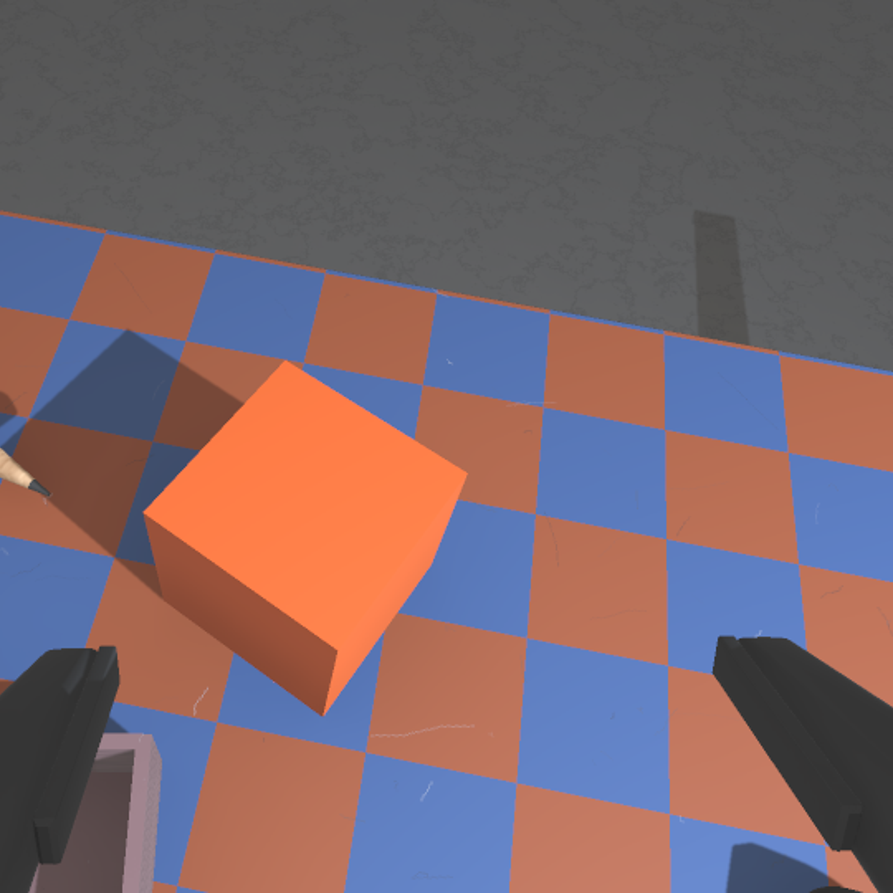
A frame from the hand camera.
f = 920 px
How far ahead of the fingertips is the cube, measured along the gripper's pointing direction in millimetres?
About 89 millimeters.
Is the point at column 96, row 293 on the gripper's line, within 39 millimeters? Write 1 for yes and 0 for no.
0
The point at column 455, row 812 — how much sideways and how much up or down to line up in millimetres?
Right 21 millimeters / down 100 millimeters.
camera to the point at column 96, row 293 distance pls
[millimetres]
About 289 millimeters.
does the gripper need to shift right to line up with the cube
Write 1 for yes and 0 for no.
0
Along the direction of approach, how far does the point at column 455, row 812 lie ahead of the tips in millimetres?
About 84 millimeters.
